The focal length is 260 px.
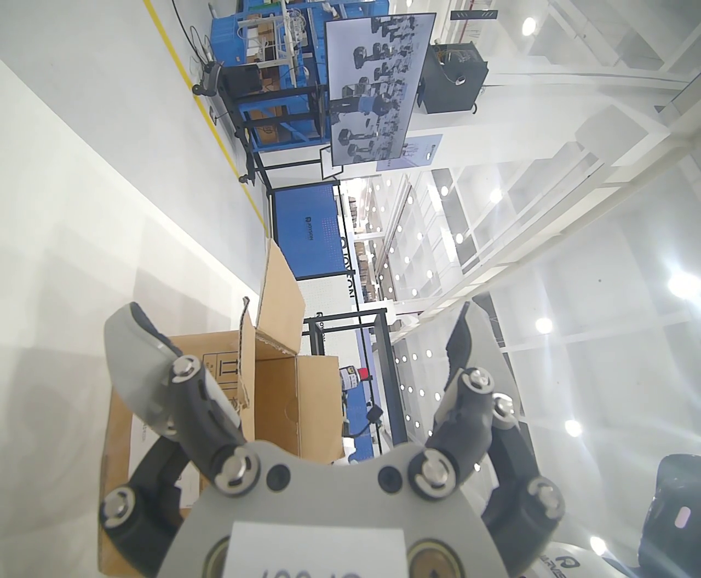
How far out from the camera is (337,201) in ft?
12.833

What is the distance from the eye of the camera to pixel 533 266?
4398mm

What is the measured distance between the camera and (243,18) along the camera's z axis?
2.313 metres

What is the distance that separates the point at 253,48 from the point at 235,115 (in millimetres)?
649

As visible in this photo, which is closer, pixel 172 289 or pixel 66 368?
pixel 66 368

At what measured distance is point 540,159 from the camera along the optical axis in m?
3.936

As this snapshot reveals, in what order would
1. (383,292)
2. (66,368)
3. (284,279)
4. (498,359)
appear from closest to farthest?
1. (498,359)
2. (66,368)
3. (284,279)
4. (383,292)

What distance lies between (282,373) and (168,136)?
1.735 metres

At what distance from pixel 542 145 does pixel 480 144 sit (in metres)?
0.912

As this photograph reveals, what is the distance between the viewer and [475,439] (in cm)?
6.5

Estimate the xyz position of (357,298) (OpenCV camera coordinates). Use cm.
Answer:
(29.9, 6.7, 357.3)

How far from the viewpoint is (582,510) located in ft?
12.560

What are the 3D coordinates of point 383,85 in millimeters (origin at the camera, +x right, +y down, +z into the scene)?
(430, -1847, 2256)

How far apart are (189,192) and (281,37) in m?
1.880

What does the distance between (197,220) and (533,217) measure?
4.856m

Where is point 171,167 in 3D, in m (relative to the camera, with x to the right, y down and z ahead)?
(-0.991, -0.767, 1.545)

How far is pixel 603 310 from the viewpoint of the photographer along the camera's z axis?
3.828 meters

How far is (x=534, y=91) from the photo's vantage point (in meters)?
2.977

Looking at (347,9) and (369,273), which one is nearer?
(347,9)

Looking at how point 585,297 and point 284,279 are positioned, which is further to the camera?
point 585,297

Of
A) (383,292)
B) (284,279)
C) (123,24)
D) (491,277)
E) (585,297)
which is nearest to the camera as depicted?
(284,279)

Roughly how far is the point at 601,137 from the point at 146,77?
472.5 cm

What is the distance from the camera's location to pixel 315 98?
2.405 meters
